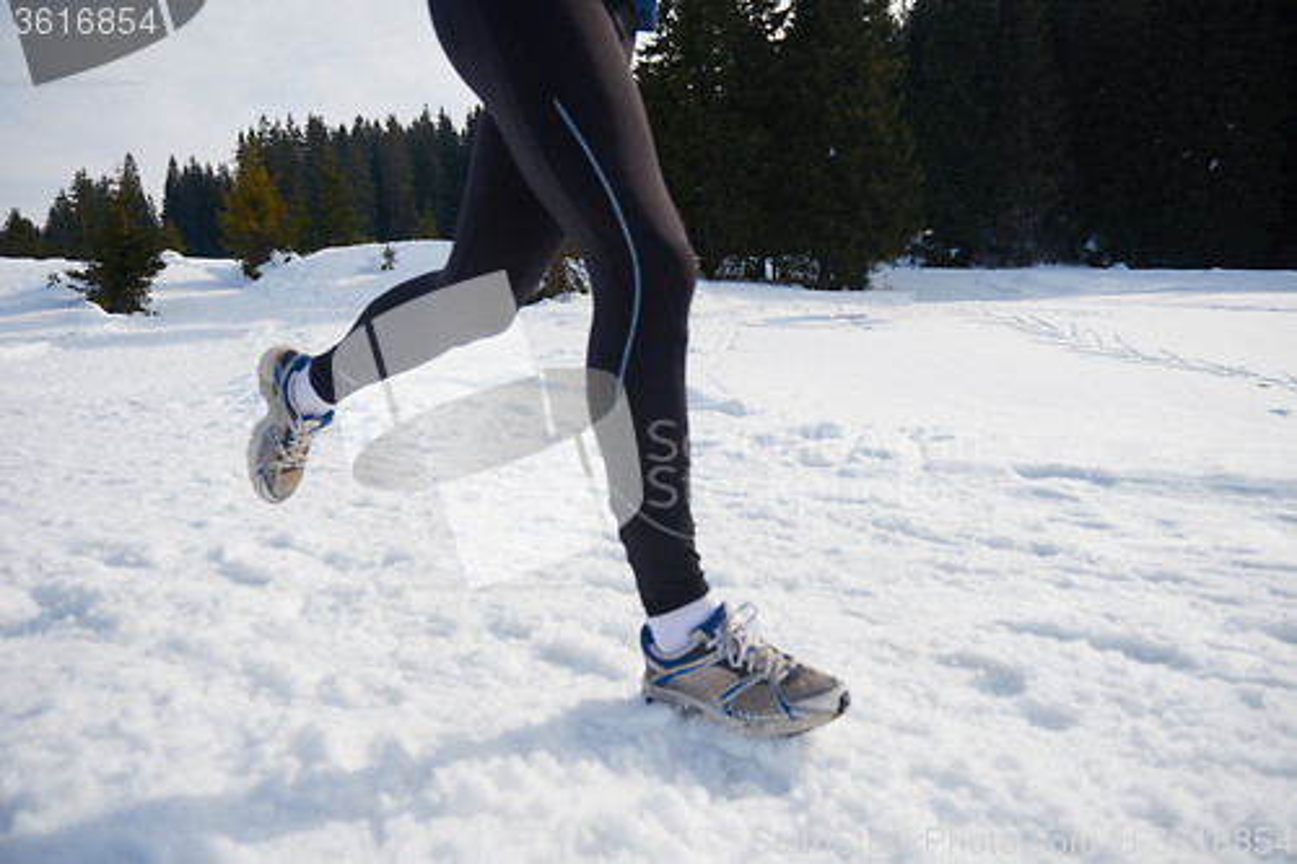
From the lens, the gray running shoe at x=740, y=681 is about 122 cm away.
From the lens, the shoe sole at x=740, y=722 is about 121 cm away.
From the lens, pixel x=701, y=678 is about 123 cm away.
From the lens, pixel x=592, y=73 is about 120 cm away.
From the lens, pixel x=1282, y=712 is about 120 cm away.
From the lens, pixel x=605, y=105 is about 121 cm away.
